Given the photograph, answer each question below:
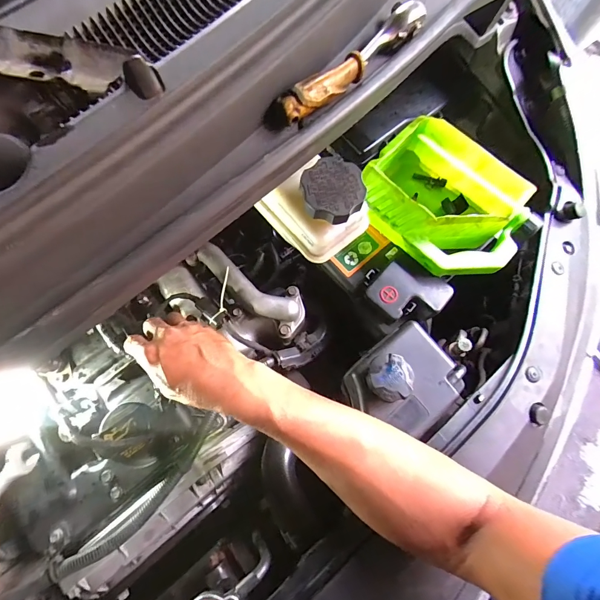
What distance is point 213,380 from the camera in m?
0.324

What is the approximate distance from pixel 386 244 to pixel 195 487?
39.9 centimetres

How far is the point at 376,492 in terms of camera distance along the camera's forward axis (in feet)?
0.996

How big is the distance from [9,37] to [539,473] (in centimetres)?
65.9

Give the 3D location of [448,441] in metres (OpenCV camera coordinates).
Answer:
(0.161, 0.154, 0.383)

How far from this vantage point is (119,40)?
0.269m

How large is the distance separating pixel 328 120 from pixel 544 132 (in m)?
0.422

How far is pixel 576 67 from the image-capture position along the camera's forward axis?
6.409 feet

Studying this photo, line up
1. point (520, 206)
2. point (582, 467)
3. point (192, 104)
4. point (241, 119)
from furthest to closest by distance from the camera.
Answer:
point (582, 467)
point (520, 206)
point (241, 119)
point (192, 104)

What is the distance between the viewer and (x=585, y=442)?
1361 millimetres

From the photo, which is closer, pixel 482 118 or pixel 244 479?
pixel 244 479

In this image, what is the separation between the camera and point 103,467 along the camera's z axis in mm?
414

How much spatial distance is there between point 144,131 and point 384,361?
307 millimetres

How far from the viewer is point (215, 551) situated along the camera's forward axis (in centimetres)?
42.8

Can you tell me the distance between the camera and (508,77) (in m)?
0.506

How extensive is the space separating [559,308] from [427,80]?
0.488 m

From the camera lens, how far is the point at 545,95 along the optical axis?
50.0cm

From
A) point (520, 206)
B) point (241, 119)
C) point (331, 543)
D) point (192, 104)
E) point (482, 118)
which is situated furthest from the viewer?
point (482, 118)

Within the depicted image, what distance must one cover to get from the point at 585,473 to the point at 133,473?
1650 millimetres

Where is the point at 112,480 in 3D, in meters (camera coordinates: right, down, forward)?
(-0.218, 0.210, 0.409)

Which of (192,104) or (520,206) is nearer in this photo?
(192,104)

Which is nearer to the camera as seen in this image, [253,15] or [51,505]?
[253,15]

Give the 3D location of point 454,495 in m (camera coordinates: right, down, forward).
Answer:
(0.131, 0.165, 0.298)
